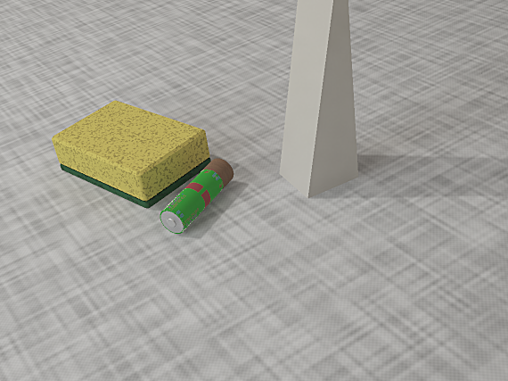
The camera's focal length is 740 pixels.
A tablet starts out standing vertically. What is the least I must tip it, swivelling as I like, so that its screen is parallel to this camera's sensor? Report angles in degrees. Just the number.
34
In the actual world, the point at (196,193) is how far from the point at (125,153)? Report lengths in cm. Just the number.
7.4
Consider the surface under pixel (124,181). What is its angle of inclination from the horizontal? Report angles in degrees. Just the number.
90
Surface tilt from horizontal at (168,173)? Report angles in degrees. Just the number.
90
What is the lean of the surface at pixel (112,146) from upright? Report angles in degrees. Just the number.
90
